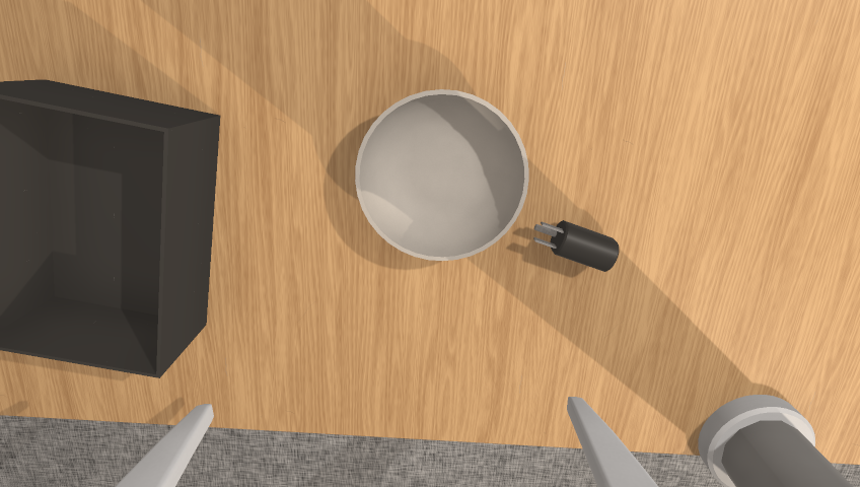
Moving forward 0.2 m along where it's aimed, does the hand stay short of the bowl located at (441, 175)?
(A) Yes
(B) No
A
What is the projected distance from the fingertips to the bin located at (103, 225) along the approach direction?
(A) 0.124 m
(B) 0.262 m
B
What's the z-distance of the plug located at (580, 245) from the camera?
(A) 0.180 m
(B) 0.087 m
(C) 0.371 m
C
